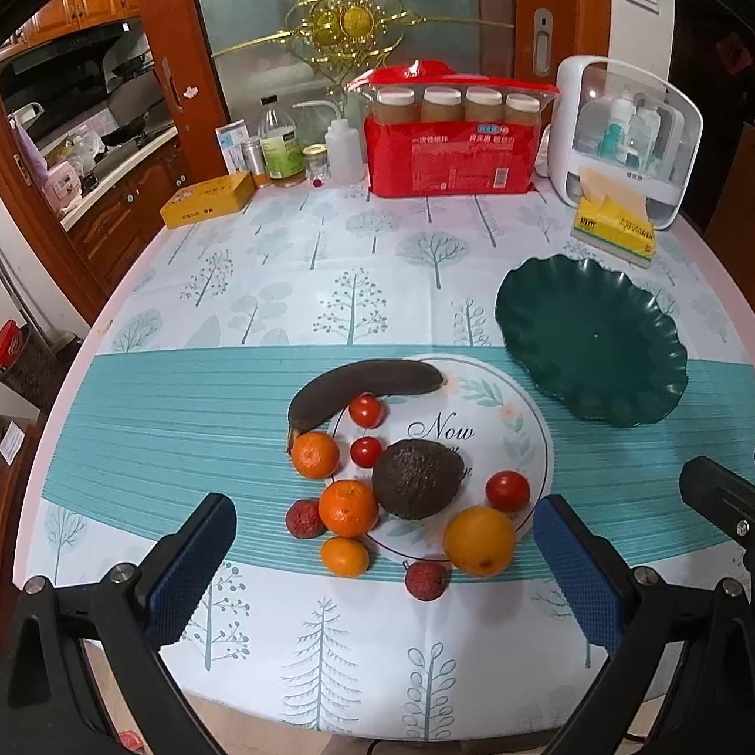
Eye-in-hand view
Comparing the real sizes of the avocado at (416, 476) and the yellow tissue pack, the larger is the yellow tissue pack.
Vertical direction in the photo, the avocado to the dark green scalloped plate at (592, 338): up.
Against the dark green scalloped plate at (592, 338), in depth from the camera, the avocado is closer.
To place the avocado at the dark green scalloped plate at (592, 338), the robot would have to move it horizontally to the right in the image.
direction to move the yellow tissue pack to reach the avocado, left or right: left
Pushing the yellow tissue pack to the avocado moves it, in depth from the camera, closer
Toward the yellow tissue pack, the dark green scalloped plate at (592, 338) must move in the image in this vertical direction: up.
